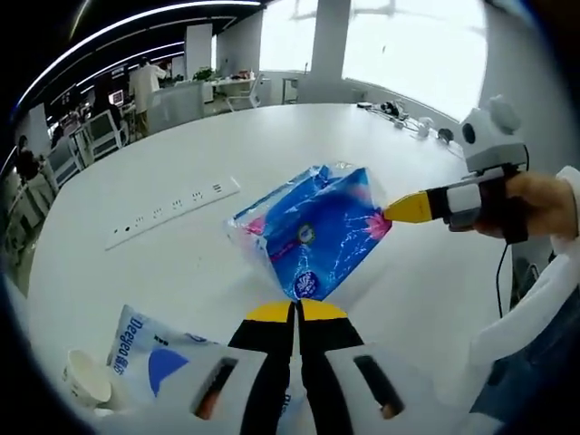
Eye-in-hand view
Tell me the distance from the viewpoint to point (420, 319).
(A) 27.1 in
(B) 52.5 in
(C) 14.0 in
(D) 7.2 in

D

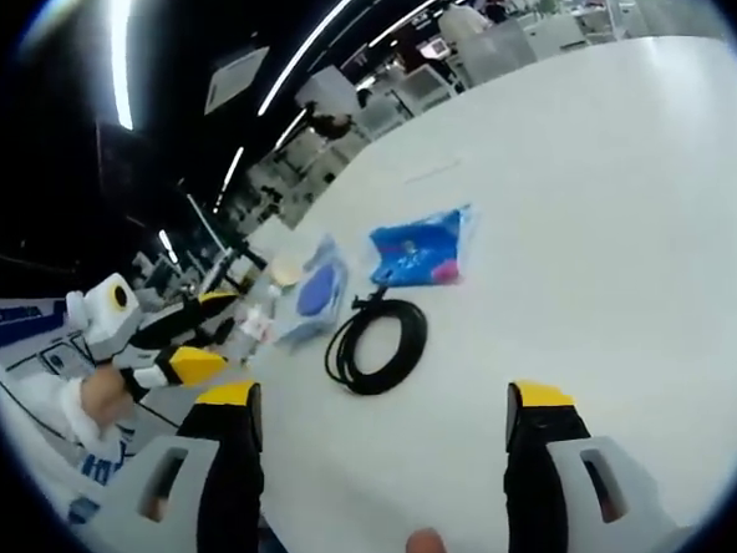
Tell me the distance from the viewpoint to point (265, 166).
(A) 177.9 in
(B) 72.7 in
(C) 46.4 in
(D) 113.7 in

A

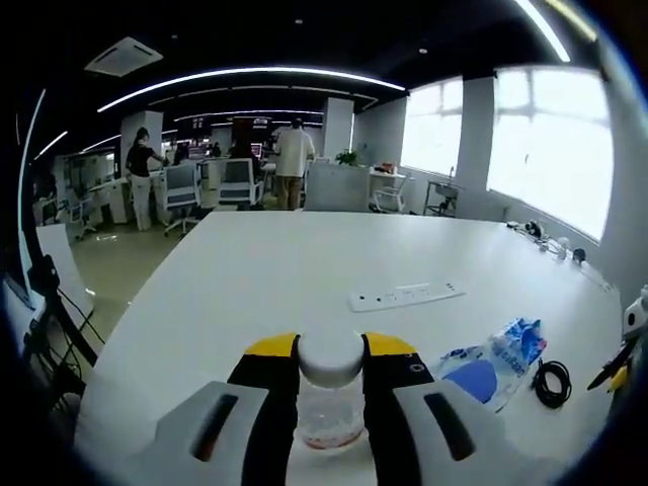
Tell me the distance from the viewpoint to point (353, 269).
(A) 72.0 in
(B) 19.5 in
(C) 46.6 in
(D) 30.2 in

B

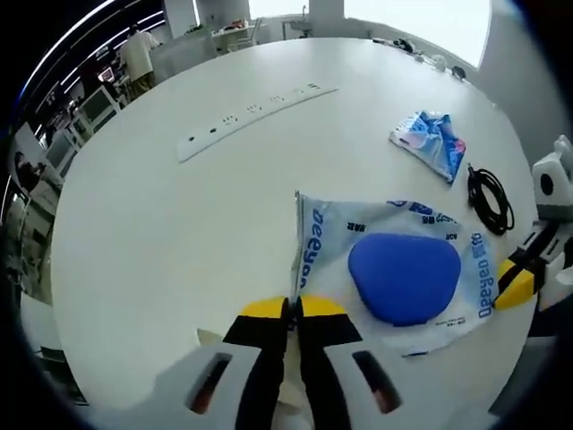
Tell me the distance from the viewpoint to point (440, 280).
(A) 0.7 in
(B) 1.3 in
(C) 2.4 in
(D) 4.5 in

D

